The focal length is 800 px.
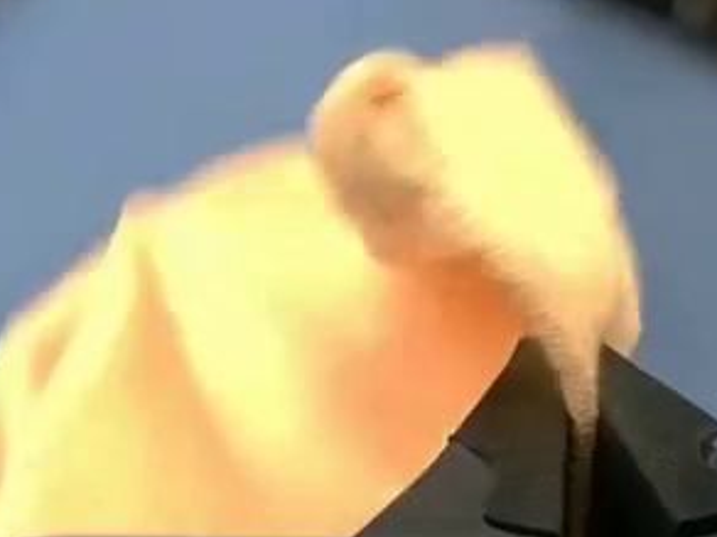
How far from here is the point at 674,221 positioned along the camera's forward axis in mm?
469

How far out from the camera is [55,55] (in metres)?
0.477

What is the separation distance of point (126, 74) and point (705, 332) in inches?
14.35

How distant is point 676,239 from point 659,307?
5.0 cm

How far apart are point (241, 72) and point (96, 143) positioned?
0.298 ft

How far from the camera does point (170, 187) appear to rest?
44.8 centimetres

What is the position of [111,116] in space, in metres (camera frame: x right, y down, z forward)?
(-0.133, -0.084, 0.463)

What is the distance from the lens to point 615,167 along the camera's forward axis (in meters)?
0.481

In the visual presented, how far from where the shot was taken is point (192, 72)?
0.480 meters

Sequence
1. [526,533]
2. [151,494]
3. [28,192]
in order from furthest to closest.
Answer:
[28,192]
[151,494]
[526,533]

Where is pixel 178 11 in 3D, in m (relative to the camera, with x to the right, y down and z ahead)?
(-0.106, -0.155, 0.497)

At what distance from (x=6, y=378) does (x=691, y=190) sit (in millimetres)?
388

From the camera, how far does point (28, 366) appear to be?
1.171ft

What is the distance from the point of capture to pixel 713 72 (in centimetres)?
52.2

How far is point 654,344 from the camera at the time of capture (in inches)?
17.06

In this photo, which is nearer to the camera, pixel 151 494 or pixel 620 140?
pixel 151 494

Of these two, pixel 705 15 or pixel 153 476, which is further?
pixel 705 15
